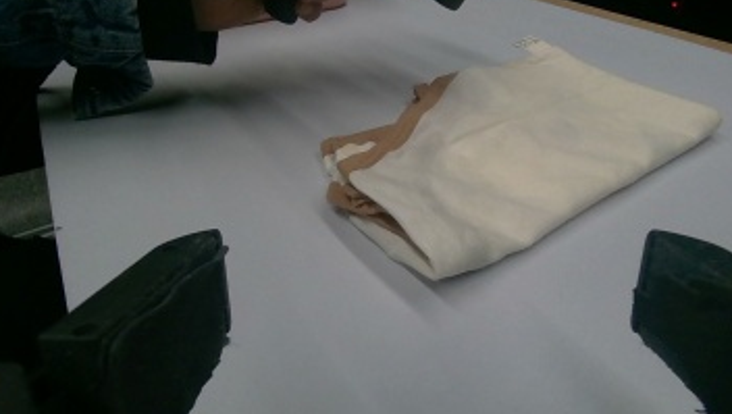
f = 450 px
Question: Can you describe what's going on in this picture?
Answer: A cream-coloured fabric item with tan trim rests on a pale surface. Two dark gripper fingers poke in from the lower left and right. Along the top left, part of a person in denim can be seen, and the background beyond the surface is dark.

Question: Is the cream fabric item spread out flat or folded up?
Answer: It is folded up into a compact, layered bundle.

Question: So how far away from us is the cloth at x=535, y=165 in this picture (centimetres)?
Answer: Around 23.4 centimeters.

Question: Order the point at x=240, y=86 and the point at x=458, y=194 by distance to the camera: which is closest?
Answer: The point at x=458, y=194.

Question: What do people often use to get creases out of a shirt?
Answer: An iron or a steamer

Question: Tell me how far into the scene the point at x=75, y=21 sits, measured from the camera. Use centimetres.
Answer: Around 26.6 centimeters.

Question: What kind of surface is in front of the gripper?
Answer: A smooth, pale tabletop

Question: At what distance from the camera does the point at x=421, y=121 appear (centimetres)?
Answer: Around 26.4 centimeters.

